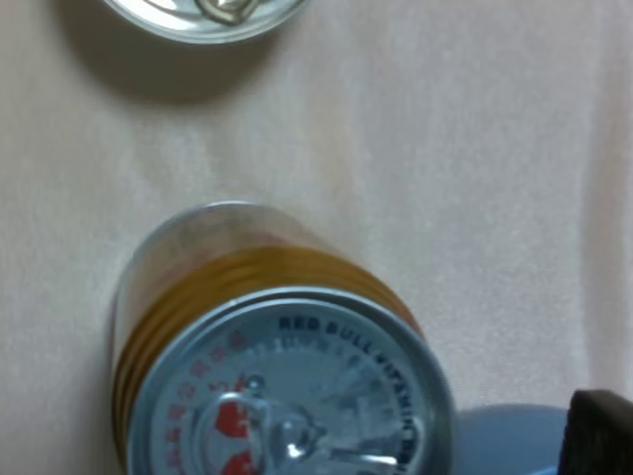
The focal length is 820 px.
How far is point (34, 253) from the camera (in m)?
0.223
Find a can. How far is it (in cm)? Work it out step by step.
Location: (283, 409)
Opposite edges: (113, 387), (447, 387)
Span in the image = 447 - 113 = 334 px
Real span: about 6.2 cm
Depth = focal length * real span / span in the image = 820 * 6.2 / 334 = 15.2 cm
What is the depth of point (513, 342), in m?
0.243
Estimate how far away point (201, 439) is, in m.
0.148
